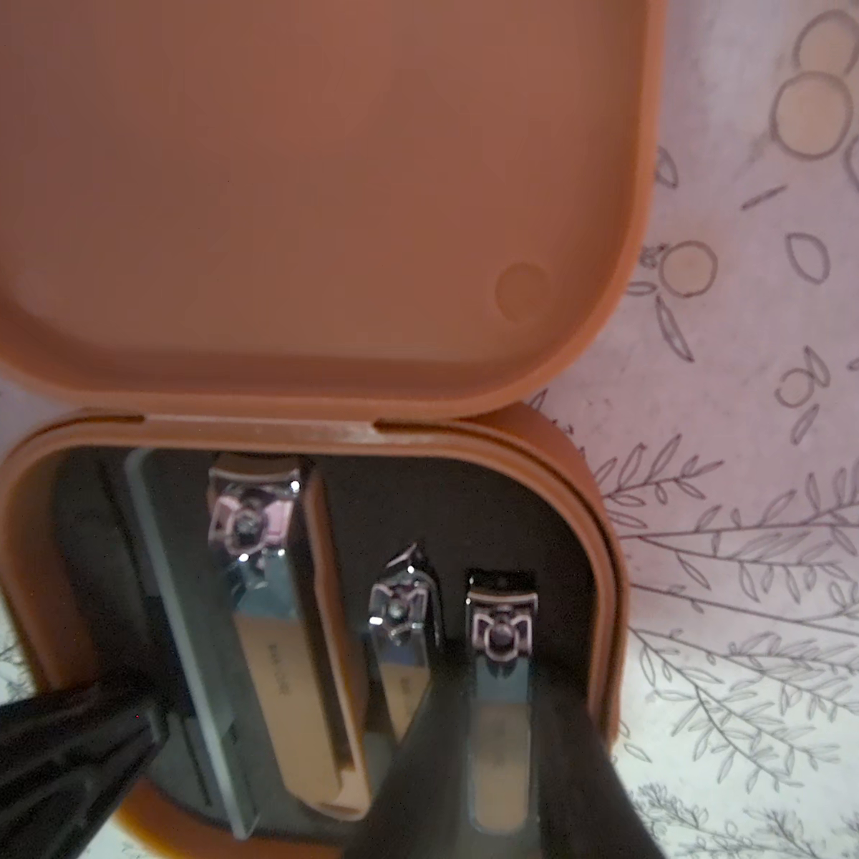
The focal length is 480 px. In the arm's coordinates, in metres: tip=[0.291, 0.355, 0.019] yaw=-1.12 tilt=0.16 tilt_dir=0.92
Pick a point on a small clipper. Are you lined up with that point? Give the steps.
Small clipper: at (402, 606)
Spot straight below the gripper: (500, 699)
Error right in the picture: about -0.018 m
Error up in the picture: about 0.021 m
Picture right, in the arm's axes = (cos(yaw), sin(yaw)) = (cos(-1.12), sin(-1.12)) = (0.436, -0.900)
Picture up, in the arm's axes = (-sin(yaw), cos(yaw)) = (0.900, 0.436)
Move = error right * picture right + error up * picture up = -0.018 * (0.436, -0.900) + 0.021 * (0.900, 0.436) = (0.011, 0.025) m
Goal = tip + move = (0.291, 0.355) + (0.011, 0.025) = (0.302, 0.380) m
Length of the move = sqrt(0.011^2 + 0.025^2) = 0.027 m
Lined up (within 0.02 m)? 0.027 >= 0.02, so no
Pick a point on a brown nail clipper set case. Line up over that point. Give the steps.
Brown nail clipper set case: at (283, 227)
Spot straight below the gripper: (500, 699)
Error right in the picture: about -0.033 m
Error up in the picture: about 0.081 m
Picture right, in the arm's axes = (cos(yaw), sin(yaw)) = (cos(-1.12), sin(-1.12)) = (0.436, -0.900)
Picture up, in the arm's axes = (-sin(yaw), cos(yaw)) = (0.900, 0.436)
Move = error right * picture right + error up * picture up = -0.033 * (0.436, -0.900) + 0.081 * (0.900, 0.436) = (0.059, 0.065) m
Goal = tip + move = (0.291, 0.355) + (0.059, 0.065) = (0.350, 0.420) m
Length of the move = sqrt(0.059^2 + 0.065^2) = 0.088 m
Lined up to begin with (within 0.02 m)? 0.088 >= 0.02, so no
